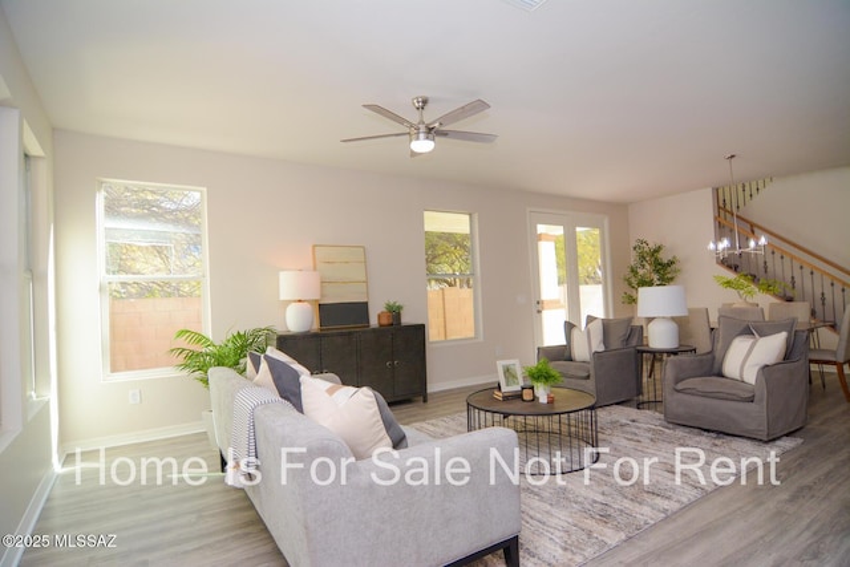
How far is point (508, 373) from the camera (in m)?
3.39
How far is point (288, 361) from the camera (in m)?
2.63
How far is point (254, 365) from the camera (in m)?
2.69
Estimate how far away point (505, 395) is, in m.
3.34
